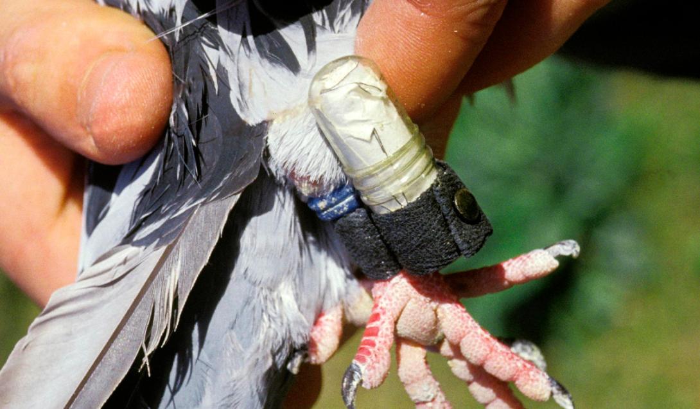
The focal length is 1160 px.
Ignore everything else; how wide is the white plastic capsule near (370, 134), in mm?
13 mm
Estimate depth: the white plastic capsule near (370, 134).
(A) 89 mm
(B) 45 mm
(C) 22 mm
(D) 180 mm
D
